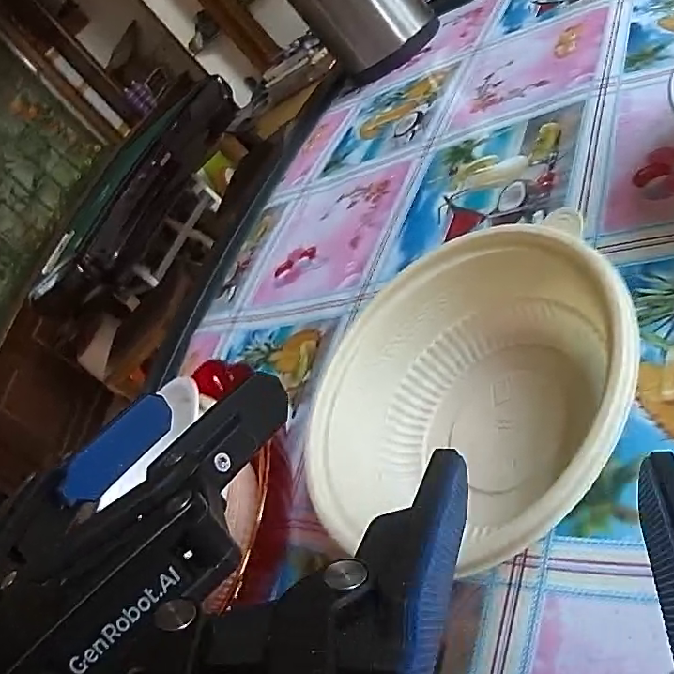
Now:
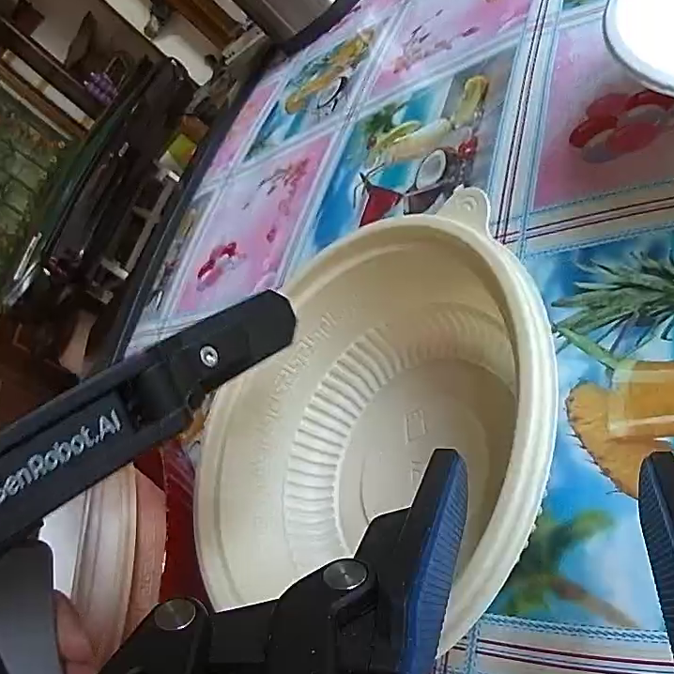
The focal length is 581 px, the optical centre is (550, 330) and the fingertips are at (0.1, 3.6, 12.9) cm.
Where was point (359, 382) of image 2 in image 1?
[451, 360]
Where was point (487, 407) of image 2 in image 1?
[564, 379]
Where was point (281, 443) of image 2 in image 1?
[381, 403]
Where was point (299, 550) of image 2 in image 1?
[391, 486]
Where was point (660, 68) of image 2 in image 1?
out of view
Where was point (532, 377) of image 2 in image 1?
[623, 349]
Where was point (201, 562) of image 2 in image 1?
[310, 490]
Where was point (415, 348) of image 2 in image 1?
[502, 334]
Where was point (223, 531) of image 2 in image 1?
[331, 466]
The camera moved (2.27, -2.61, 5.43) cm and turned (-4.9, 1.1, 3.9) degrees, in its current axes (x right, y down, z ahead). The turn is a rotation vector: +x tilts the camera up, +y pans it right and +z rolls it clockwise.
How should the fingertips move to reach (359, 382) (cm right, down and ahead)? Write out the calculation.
In image 1: (451, 360)
Lens distortion: too large to triangulate
Depth by eye ≈ 21.6 cm
Right of the camera ≈ -7.4 cm
Down from the camera ≈ 2.0 cm
From the fingertips = (right, down, depth) - fingertips = (-7.4, 2.0, 21.6) - (0.1, 3.6, 12.9) = (-7.5, -1.6, 8.7) cm
Is that point where the fingertips would close? no
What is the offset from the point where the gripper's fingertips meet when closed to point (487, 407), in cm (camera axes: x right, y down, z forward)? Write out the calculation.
In image 1: (564, 379)
Lens distortion: small
Corrected for the turn = (564, 379) rotated by (4.9, -1.1, -3.9) degrees = (554, 329)
Shift in y = 329 - 407 = -78 px
Pixels from centre = 329 - 330 = -1 px
Depth = (focal length * move down - pixels from centre * move ahead) / shift = (581 * (-2.61) - (-1) * 5.43) / (-78) = (-1516.41 - (-5.43)) / (-78) = -1510.98 / (-78) = 19.4 cm
Right of the camera = (x - centre x) * depth / focal length = (487 - 550) * 19.4 / 581 = -2.1 cm
Down from the camera = (y - centre y) * depth / focal length = (407 - 330) * 19.4 / 581 = 2.6 cm
From the fingertips = (right, down, depth) - fingertips = (-2.1, 2.6, 19.4) - (0.1, 3.6, 12.9) = (-2.2, -1.0, 6.5) cm
Is that point where the fingertips would close? no
